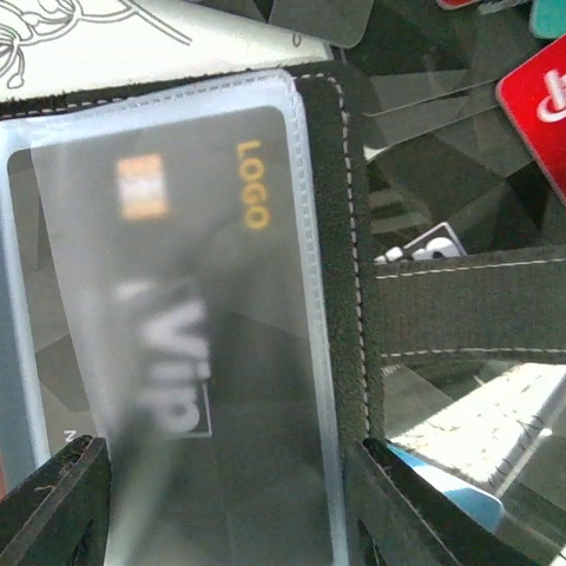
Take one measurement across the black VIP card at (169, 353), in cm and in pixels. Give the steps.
Actual size: about 5.3 cm
Opposite edges: (41, 372), (306, 334)
Size in pixels = sqrt((306 - 41)^2 + (372 - 334)^2) = 268 px
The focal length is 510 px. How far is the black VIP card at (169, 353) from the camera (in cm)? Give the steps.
Distance = focal length * actual size / size in pixels = 510 * 5.3 / 268 = 10.1 cm
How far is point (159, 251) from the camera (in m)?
0.096
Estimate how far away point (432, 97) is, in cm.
10.3
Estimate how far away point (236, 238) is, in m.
0.095
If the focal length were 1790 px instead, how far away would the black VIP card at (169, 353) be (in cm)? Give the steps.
Distance = focal length * actual size / size in pixels = 1790 * 5.3 / 268 = 35.4 cm
